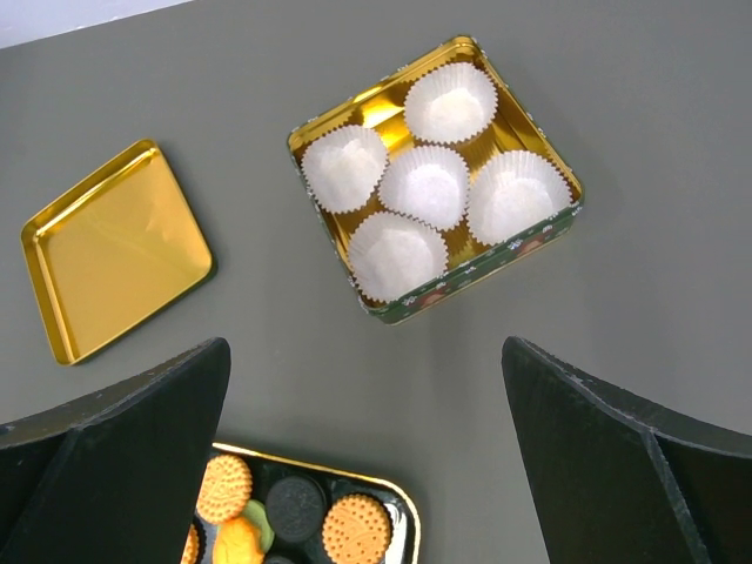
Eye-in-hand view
How far to the side of the end effector does the round orange cookie at <356, 525> lie (inches)? Reply in plain English. Answer: The left/right gap between the gripper fingers and the round orange cookie at <356, 525> measures 0.4 in to the left.
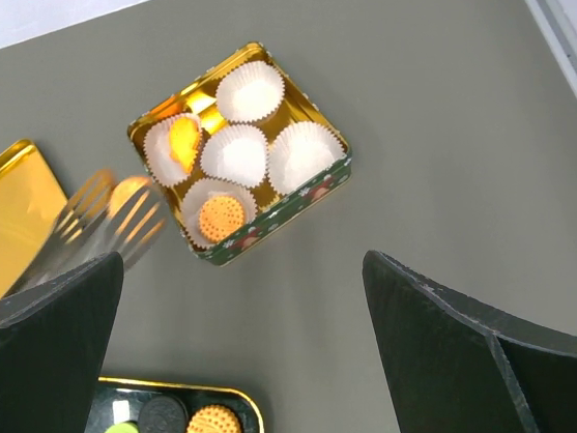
How far to the side of the end effector does the orange round cookie at <213, 430> lie (inches)? Reply in plain English. Answer: The left/right gap between the gripper fingers and the orange round cookie at <213, 430> measures 1.1 in to the left.
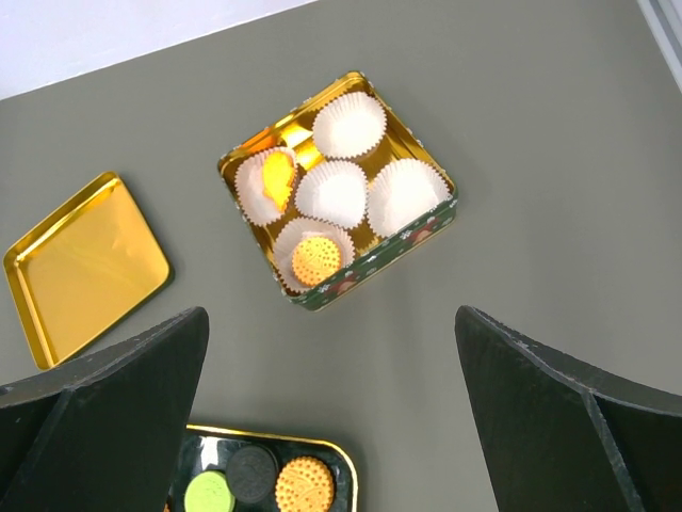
How far to the side of the end effector does the orange flower cookie at <278, 168> lie (inches)? Reply in plain English. Answer: The left/right gap between the gripper fingers and the orange flower cookie at <278, 168> measures 2.3 in to the left.
